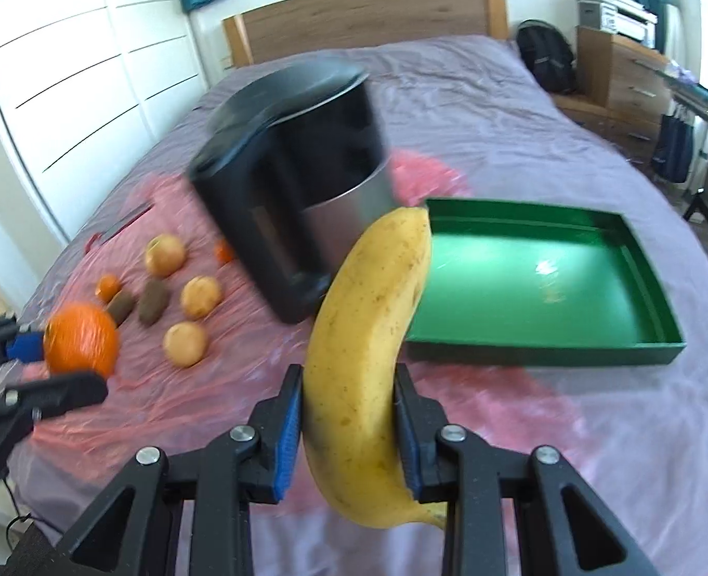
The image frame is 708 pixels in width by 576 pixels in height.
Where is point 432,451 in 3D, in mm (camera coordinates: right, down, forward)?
(20, 41, 71)

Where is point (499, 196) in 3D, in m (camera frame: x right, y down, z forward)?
(0.212, -0.132, 0.419)

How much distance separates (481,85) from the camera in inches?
34.90

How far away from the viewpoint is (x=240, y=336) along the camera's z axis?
1.060 feet

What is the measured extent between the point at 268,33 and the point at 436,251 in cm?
177.5

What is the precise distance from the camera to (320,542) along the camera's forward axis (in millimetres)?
186

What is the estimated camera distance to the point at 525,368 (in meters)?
0.250

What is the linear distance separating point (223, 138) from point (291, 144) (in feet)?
0.148

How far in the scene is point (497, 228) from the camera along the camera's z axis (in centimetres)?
38.1

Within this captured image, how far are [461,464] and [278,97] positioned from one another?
0.718 feet

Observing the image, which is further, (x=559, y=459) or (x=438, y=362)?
(x=438, y=362)

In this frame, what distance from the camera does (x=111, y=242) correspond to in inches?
21.14

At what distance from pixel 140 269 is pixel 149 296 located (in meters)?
0.121

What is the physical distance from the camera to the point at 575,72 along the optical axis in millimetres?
1103

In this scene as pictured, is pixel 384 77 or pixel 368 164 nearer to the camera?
pixel 368 164

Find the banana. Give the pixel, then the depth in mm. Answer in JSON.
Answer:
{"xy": [366, 351], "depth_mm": 95}

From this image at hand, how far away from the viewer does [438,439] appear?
0.074 metres

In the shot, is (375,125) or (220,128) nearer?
(220,128)
